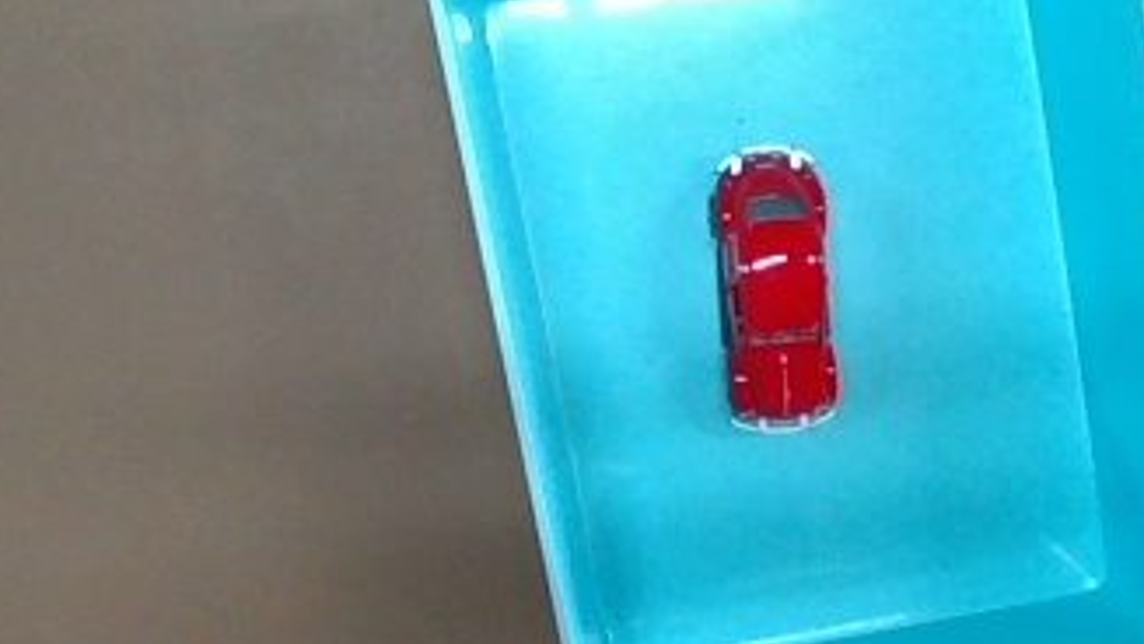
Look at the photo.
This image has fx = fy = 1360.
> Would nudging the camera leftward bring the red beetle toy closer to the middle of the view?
no
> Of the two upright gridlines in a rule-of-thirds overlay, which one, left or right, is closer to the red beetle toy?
right
